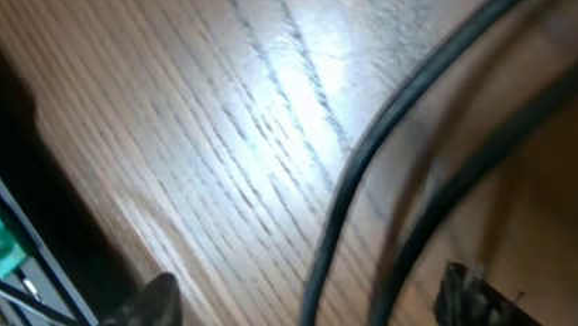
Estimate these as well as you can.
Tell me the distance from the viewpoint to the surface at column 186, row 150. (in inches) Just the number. 6.5
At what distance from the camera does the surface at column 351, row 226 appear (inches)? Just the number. 5.7
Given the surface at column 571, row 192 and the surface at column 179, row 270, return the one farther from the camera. surface at column 179, row 270
